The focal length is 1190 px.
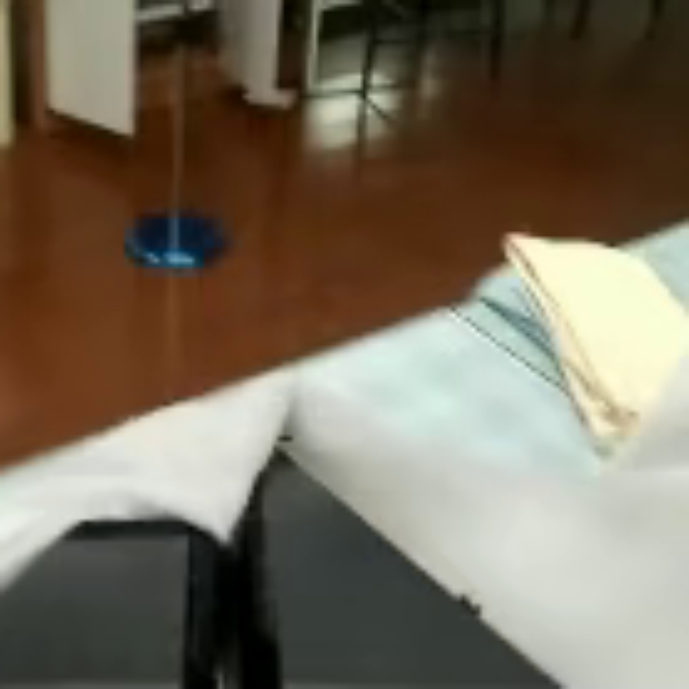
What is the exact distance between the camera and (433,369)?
1.198 metres

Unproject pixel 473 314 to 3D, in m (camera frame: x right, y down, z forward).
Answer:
(0.137, -0.032, 1.285)

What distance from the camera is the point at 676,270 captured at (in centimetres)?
141.7

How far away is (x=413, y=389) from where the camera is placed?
117.0 centimetres

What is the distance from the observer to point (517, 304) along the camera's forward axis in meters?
1.305

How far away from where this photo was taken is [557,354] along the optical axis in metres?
1.232

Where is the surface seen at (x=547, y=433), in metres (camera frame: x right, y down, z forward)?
(0.189, 0.083, 1.139)

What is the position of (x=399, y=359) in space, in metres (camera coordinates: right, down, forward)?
(0.054, 0.015, 1.206)

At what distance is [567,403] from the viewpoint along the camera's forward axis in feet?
3.867

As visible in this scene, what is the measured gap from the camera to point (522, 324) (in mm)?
1274

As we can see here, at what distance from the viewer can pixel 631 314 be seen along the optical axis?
1263 mm

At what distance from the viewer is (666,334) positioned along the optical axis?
1.244 meters
